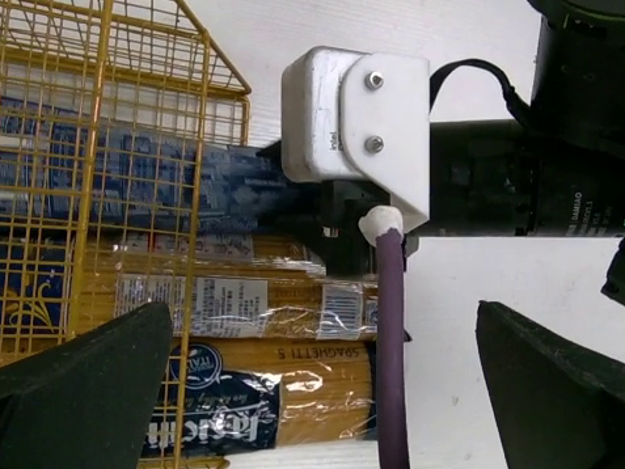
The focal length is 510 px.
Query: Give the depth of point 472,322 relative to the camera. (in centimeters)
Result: about 40.8 cm
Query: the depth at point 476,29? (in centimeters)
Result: about 44.5 cm
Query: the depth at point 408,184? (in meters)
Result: about 0.165 m
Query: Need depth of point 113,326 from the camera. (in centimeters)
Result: about 12.2 cm
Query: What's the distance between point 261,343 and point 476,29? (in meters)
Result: about 0.326 m
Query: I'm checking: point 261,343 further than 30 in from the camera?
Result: no
